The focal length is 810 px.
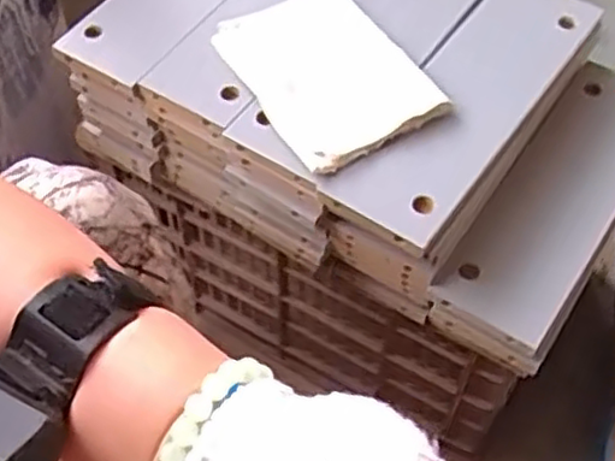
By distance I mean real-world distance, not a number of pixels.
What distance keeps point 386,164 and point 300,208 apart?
2.73 inches

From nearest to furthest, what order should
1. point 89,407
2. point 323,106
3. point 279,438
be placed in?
point 279,438
point 89,407
point 323,106

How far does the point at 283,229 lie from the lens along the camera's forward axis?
61.1 cm

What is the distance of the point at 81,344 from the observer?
299 millimetres

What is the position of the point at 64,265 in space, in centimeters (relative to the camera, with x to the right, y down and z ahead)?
(-9.8, 1.4, 32.2)

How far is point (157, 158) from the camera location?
67.3 centimetres

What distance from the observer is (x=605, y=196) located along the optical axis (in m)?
0.642

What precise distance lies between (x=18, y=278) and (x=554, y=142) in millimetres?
500

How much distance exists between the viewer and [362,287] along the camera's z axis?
0.646 metres

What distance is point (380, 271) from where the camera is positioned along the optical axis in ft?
1.979

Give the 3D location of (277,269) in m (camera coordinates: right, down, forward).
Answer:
(-0.028, 0.036, 0.752)

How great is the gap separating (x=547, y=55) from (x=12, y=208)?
459 millimetres

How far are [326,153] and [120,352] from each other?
0.273 metres

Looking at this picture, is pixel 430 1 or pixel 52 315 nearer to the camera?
pixel 52 315

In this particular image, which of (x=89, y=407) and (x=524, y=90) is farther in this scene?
(x=524, y=90)

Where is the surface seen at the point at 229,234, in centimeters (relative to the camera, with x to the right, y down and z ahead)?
(-7.3, 0.3, 74.3)

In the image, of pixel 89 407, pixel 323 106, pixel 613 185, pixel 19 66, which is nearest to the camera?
pixel 89 407

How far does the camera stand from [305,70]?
0.587 m

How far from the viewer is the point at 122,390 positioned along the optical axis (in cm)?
29.1

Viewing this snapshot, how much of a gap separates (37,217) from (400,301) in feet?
1.124

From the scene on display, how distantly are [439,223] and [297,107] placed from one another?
13.2cm

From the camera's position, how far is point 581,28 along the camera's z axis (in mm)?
628

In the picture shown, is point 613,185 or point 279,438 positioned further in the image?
point 613,185
